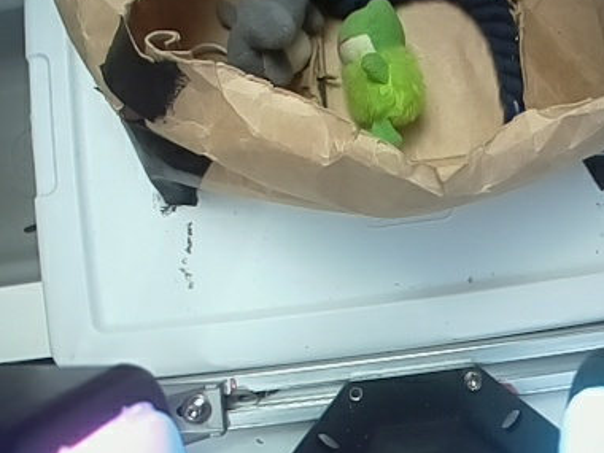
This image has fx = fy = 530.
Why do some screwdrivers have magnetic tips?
A magnetic tip holds a steel screw in place so it doesn't fall off while you line it up.
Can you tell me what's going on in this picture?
A brown paper bag holding a couple of soft toys and something dark blue and ribbed sits on a white plastic surface, with a metal rail and dark gripper parts in the foreground.
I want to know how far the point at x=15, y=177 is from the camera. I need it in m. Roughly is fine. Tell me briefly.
Relative to the camera, the point at x=15, y=177 sits at a depth of 0.40 m.
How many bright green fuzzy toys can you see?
Just one.
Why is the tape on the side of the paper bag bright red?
The tape on the bag is actually black, not red.
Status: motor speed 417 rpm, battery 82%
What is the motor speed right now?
417 rpm
